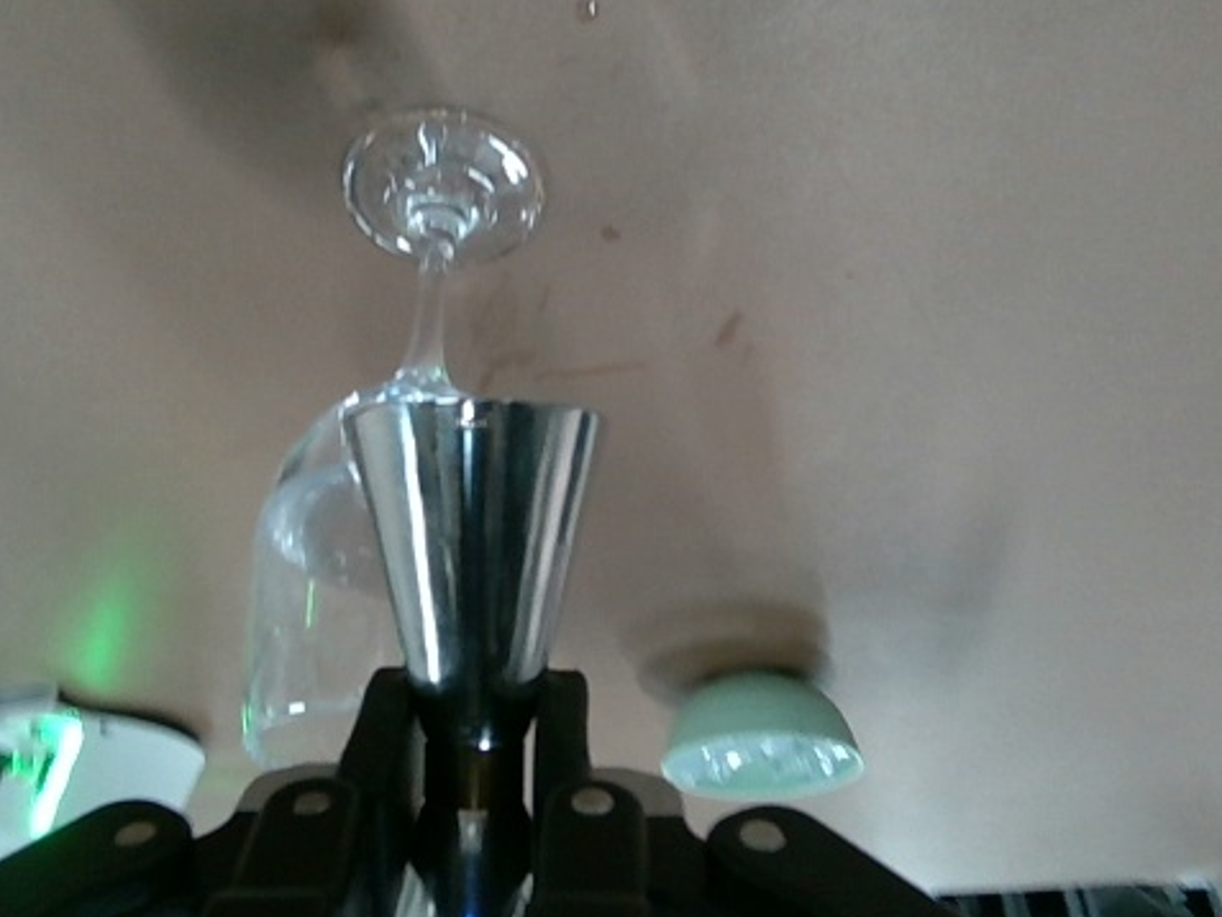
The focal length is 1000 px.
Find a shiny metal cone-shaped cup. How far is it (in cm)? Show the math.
Position in the image: (475, 482)
Edge pixels: (473, 400), (473, 746)
Apparent size = 746 - 400 = 346 px
Actual size ≈ 5.1 cm
Distance = focal length * actual size / apparent size = 1000 * 5.1 / 346 = 14.7 cm
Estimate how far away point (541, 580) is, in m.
0.145
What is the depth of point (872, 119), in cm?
32.1
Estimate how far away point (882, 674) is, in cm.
68.8
